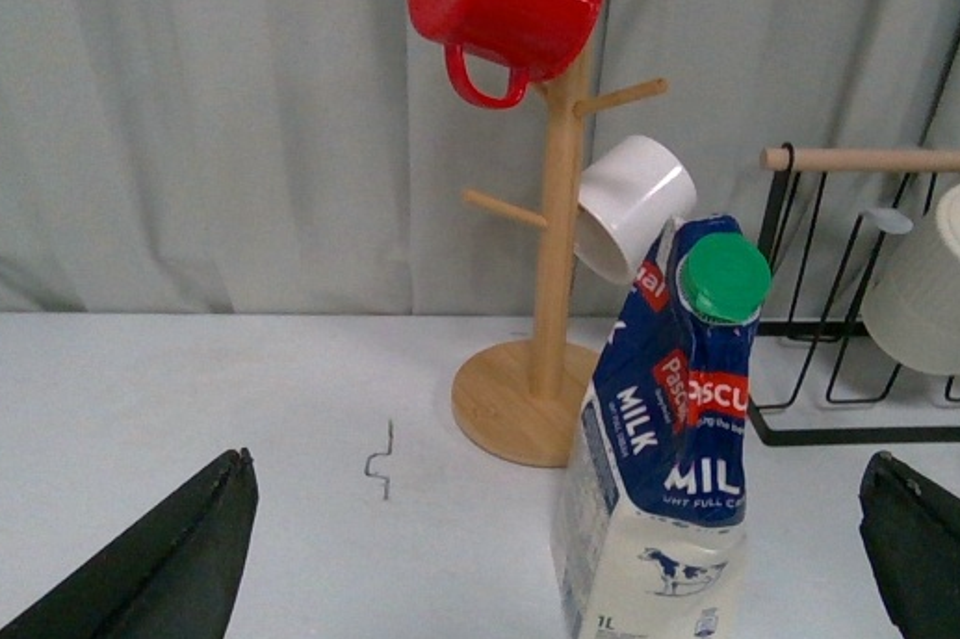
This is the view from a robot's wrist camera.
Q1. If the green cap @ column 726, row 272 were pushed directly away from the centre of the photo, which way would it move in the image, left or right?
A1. Right.

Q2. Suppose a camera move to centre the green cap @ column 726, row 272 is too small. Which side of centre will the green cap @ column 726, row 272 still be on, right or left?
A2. Right.

